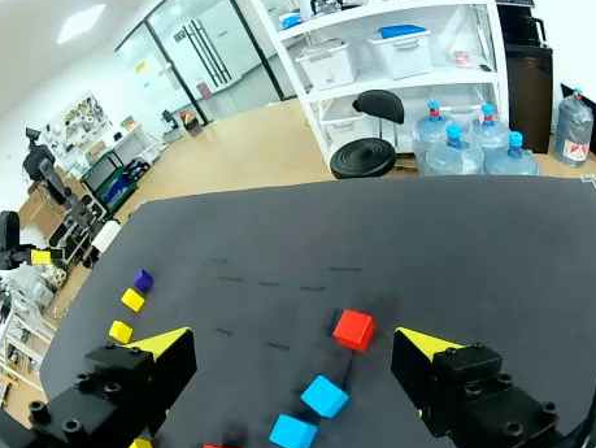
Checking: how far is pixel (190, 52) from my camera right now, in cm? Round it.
297
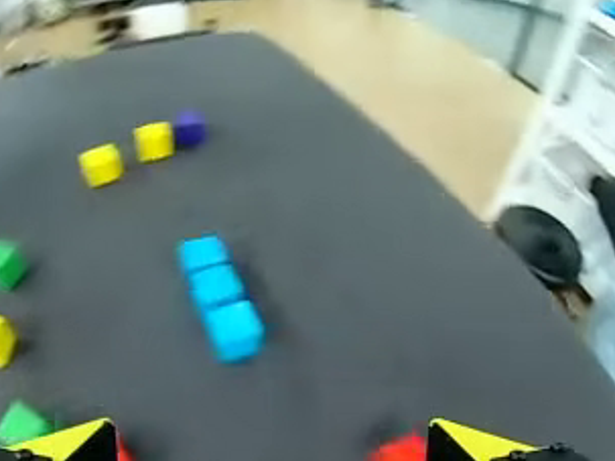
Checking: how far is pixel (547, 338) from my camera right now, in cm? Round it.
37
